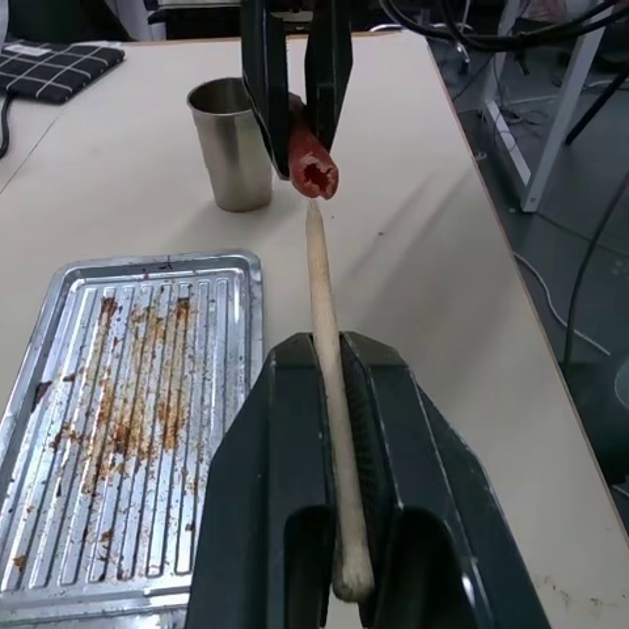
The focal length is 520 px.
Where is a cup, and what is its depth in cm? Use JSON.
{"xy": [231, 140], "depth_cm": 36.2}
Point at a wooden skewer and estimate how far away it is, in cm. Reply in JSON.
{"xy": [325, 345], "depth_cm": 9.0}
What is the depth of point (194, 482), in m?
0.243
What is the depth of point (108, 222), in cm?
40.8
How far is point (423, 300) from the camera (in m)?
0.325
